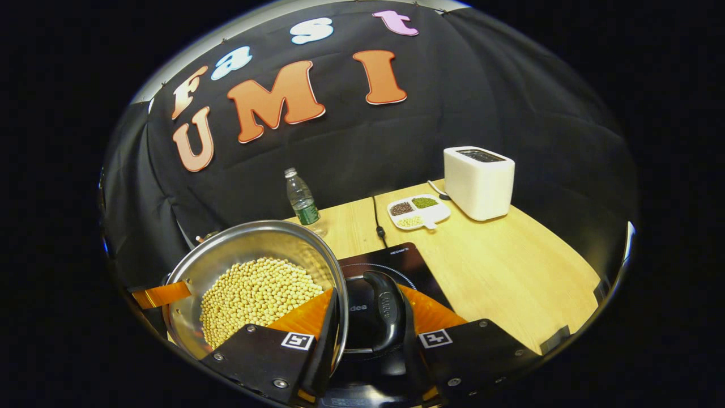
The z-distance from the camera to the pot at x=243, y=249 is 22.2 cm.
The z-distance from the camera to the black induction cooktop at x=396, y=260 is 29.1 cm.
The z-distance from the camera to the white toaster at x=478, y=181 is 30.9 cm.
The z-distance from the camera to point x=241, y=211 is 69.0 cm.
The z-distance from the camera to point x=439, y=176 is 72.7 cm.
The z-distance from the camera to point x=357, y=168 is 67.3 cm.
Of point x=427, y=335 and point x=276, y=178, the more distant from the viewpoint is point x=276, y=178.
